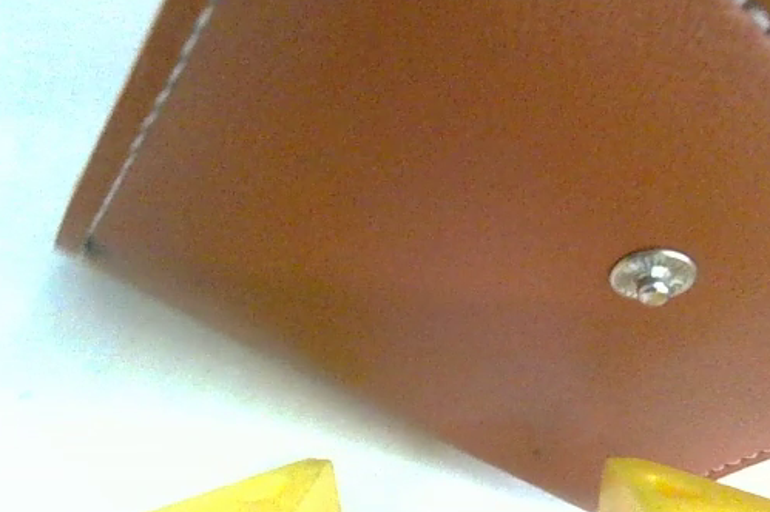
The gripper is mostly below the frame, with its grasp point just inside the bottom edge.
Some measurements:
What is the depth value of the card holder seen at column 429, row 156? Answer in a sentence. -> From the viewpoint of this photo, the card holder seen at column 429, row 156 is 5.7 centimeters away.
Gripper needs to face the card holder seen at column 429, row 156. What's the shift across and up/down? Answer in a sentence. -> Getting the TCP in line with the card holder seen at column 429, row 156 takes 0.4 centimeters left and 5.6 centimeters up.
